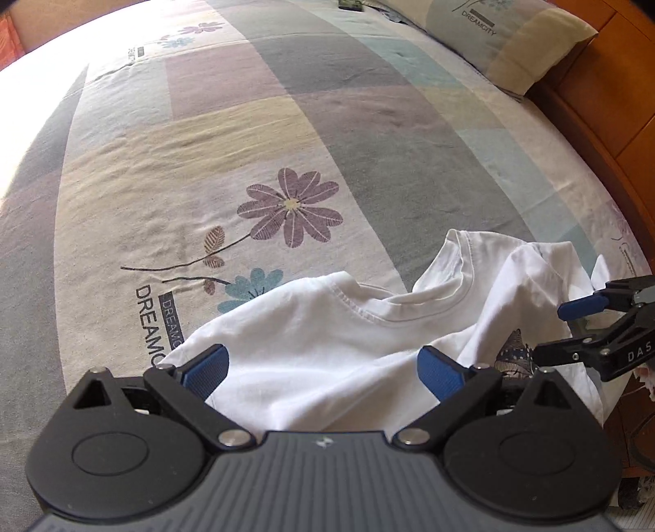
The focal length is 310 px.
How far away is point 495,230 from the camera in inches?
13.67

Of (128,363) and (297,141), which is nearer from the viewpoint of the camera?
(128,363)

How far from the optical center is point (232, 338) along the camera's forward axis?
0.240 metres

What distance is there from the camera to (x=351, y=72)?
0.443 meters

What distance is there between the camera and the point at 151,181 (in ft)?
0.947

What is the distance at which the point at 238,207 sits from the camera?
0.297 meters

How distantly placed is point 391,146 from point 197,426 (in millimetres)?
391

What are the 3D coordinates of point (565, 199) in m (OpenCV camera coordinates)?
(0.451, -0.142, 0.427)

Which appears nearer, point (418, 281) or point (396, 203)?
point (418, 281)

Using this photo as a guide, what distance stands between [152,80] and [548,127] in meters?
0.872

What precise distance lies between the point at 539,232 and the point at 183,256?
1.529 feet

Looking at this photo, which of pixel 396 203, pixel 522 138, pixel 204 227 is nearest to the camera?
pixel 204 227

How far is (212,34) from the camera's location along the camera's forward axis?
467 mm

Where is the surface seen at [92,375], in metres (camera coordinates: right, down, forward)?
(-0.075, 0.033, 0.074)

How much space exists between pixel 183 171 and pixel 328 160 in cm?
16.8

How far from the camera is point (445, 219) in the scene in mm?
335

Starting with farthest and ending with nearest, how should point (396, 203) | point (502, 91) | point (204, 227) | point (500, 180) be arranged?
point (502, 91)
point (500, 180)
point (396, 203)
point (204, 227)

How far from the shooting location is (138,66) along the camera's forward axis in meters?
0.386

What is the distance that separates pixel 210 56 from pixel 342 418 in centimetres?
58.5

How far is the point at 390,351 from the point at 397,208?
6.28 inches

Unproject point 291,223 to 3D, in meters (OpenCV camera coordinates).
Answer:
(-0.033, -0.051, 0.298)

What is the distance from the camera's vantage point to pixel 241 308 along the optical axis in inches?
9.85

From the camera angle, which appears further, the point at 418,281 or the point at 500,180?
the point at 500,180
